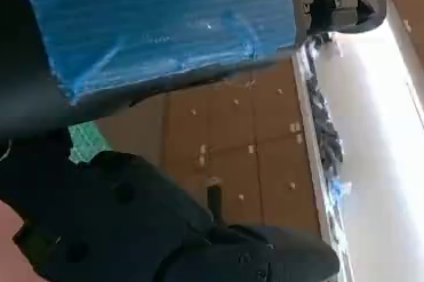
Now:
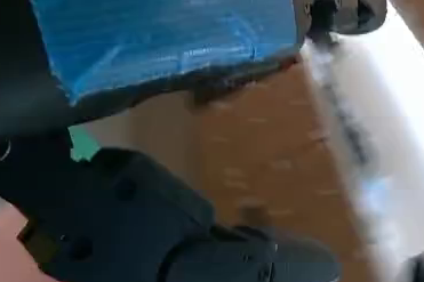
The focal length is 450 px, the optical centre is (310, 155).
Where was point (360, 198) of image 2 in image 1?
[323, 197]
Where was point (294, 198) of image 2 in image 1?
[258, 185]
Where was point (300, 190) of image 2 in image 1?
[265, 178]
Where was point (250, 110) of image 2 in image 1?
[230, 89]
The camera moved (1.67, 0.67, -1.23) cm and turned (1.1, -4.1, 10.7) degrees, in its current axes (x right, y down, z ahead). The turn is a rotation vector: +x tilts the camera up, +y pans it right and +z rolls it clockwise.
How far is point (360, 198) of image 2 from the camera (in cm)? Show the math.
Same point in image 1: (323, 197)
Lens distortion: small
With the camera's turn undone = (323, 197) rotated by (-1.1, 4.1, -10.7) degrees = (364, 200)
Parallax in x = 364 - 360 = 4 px, too small to triangulate
Depth by eye ≈ 206.3 cm
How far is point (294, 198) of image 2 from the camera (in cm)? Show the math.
Same point in image 1: (258, 185)
Lens distortion: small
With the camera's turn undone = (258, 185) rotated by (-1.1, 4.1, -10.7) degrees = (297, 200)
Parallax in x = 297 - 294 = 3 px, too small to triangulate
Depth by eye ≈ 217.8 cm
